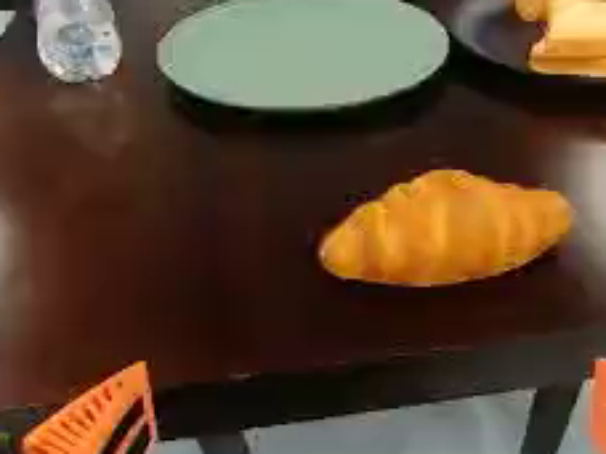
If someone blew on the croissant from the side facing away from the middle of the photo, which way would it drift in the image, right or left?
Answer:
Left.
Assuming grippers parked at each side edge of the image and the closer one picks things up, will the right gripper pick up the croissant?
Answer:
Yes.
